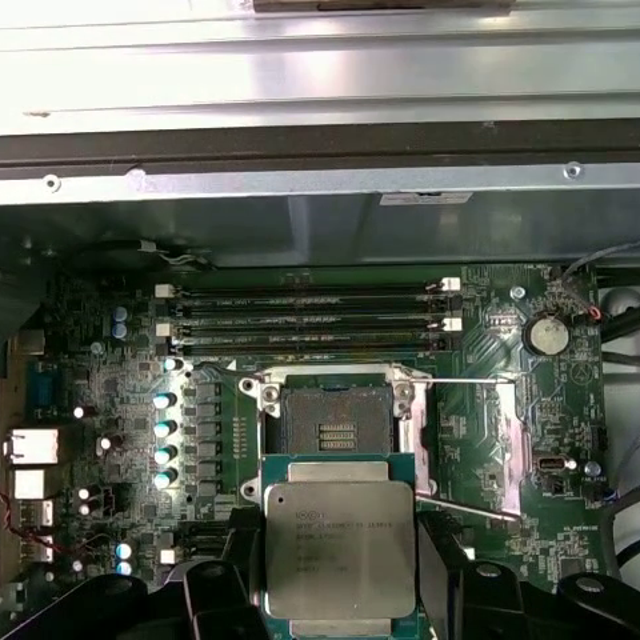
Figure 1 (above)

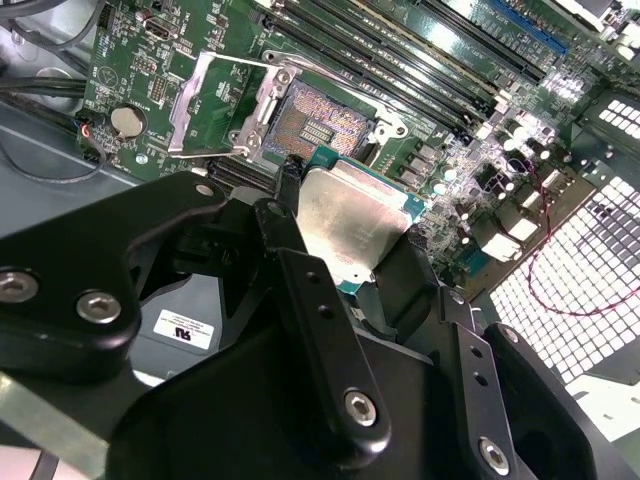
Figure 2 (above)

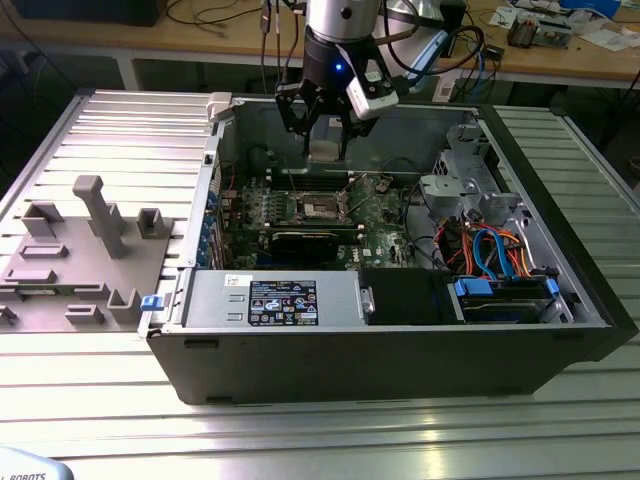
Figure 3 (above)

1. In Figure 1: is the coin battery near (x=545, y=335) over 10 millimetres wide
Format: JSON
{"answer": true}
